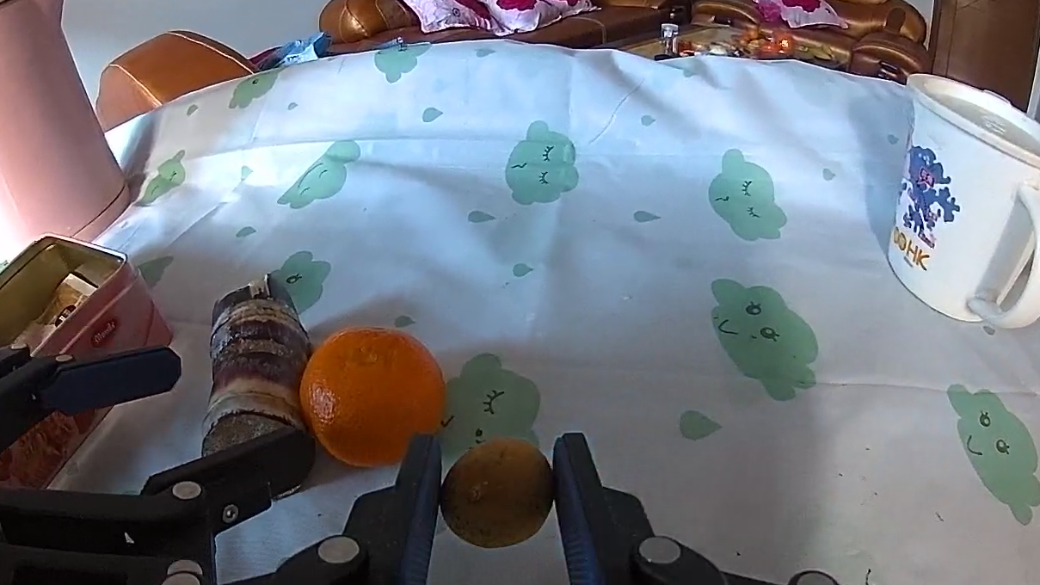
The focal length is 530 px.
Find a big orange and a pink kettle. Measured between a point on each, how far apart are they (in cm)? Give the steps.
Big orange: at (373, 390), depth ≈ 15.1 cm
Pink kettle: at (53, 145), depth ≈ 28.8 cm
Gap across the image ≈ 34.0 cm
Depth gap = 28.8 − 15.1 = 13.7 cm
Straight-line distance = √(gap across the image² + depth gap²) = √(34.0² + 13.7²) = 36.7 cm
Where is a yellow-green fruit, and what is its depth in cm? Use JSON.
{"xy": [497, 491], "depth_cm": 11.0}
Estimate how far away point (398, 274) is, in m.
0.244
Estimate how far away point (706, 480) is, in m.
0.147
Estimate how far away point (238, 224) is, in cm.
31.0
